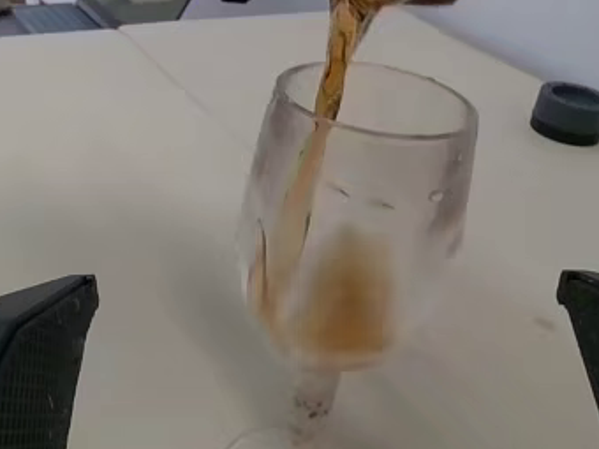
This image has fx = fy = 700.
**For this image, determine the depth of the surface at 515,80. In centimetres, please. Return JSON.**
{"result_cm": 74.4}

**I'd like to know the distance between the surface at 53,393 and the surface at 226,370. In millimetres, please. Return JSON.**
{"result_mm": 255}

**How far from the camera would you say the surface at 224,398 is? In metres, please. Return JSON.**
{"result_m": 0.316}

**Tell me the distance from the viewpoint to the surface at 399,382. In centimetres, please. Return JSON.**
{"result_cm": 34.1}

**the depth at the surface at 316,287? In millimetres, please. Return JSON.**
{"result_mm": 212}

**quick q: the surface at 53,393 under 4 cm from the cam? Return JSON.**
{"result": false}

